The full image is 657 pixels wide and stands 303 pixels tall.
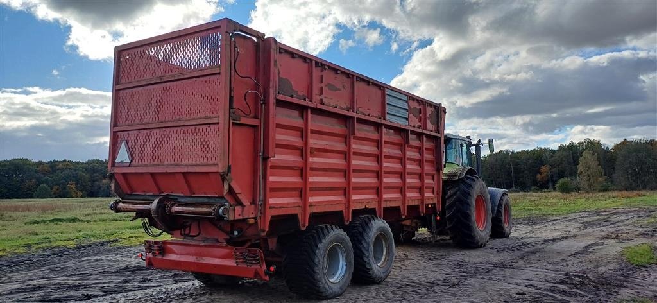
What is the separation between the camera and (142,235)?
1338 cm

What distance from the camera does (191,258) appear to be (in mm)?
5273

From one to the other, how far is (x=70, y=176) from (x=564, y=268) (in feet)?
207

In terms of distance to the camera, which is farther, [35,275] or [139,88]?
[35,275]

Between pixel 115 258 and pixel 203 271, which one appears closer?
pixel 203 271

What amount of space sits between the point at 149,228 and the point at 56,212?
23424 mm

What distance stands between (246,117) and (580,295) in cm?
496

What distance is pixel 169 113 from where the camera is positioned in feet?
17.5

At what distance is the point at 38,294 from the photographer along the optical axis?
6.12 m

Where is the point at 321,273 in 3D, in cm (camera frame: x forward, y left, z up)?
(543, 8, -147)

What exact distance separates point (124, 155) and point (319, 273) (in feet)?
9.45

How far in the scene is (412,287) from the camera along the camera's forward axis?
636 centimetres

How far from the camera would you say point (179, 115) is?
205 inches

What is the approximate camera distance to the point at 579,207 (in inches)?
1033

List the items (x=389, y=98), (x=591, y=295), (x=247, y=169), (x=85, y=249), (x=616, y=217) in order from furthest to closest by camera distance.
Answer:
(x=616, y=217), (x=85, y=249), (x=389, y=98), (x=591, y=295), (x=247, y=169)

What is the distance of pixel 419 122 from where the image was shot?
849 cm

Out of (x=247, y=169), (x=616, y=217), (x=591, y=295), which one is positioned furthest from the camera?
(x=616, y=217)

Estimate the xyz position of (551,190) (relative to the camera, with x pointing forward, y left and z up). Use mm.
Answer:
(72250, -36017, -6374)

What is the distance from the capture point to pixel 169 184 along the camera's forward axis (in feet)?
17.3

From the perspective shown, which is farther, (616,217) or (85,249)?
(616,217)

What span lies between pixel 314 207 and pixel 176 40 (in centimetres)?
265

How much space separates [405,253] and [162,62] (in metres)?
6.40

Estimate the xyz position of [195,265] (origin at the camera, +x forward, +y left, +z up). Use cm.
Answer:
(521, 155, -133)
